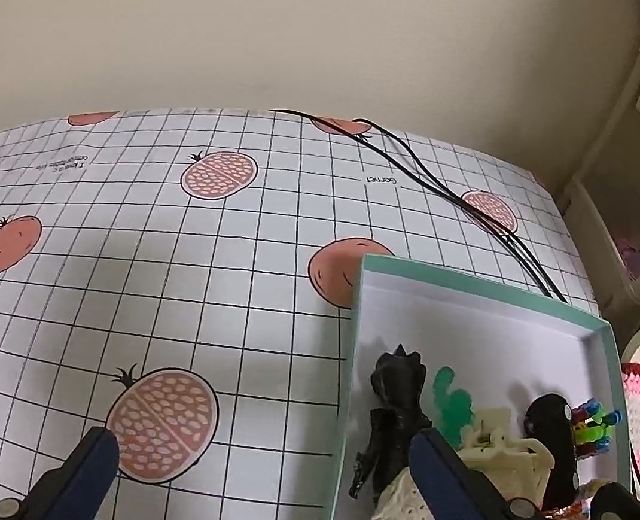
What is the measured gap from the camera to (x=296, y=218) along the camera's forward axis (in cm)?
28.7

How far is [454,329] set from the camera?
0.788 ft

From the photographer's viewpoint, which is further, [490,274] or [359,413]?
[490,274]

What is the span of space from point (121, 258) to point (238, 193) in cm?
10.8

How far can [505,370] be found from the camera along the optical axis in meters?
0.227

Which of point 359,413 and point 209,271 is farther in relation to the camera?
point 209,271

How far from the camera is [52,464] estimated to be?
142mm

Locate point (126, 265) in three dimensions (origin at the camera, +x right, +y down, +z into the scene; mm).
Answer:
(-136, 0, 235)

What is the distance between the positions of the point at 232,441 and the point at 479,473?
0.139 meters

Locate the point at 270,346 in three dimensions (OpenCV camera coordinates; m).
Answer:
(-0.030, 0.052, 0.215)

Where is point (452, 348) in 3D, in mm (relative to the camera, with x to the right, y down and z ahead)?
(90, 55, 231)

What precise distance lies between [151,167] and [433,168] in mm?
278

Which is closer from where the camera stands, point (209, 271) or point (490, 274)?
point (209, 271)

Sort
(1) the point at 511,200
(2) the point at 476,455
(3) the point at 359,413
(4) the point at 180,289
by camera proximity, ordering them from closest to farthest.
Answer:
(2) the point at 476,455 → (3) the point at 359,413 → (4) the point at 180,289 → (1) the point at 511,200

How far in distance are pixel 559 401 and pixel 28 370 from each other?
0.344 meters

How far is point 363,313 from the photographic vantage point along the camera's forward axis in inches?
9.31

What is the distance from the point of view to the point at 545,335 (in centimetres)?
25.3

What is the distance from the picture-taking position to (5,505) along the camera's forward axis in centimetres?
4.4

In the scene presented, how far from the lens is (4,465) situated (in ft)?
0.431

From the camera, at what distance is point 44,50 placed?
32.0 cm

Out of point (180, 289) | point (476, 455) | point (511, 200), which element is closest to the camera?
point (476, 455)

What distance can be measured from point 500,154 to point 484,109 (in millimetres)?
74

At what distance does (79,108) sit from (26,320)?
0.340m
